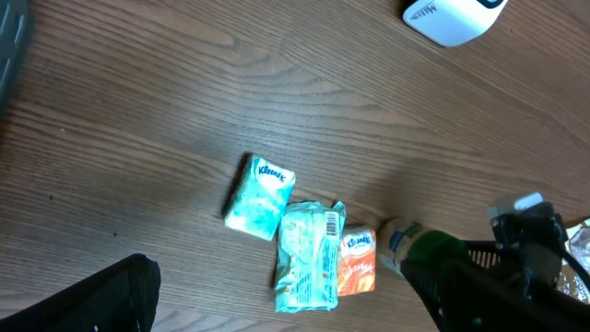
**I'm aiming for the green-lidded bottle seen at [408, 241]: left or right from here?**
Hmm, right.

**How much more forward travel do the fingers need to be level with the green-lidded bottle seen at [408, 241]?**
Around 7.4 inches to go.

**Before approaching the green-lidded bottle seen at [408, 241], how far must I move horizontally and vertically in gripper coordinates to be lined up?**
The gripper should go 4.9 inches right and 5.8 inches down.

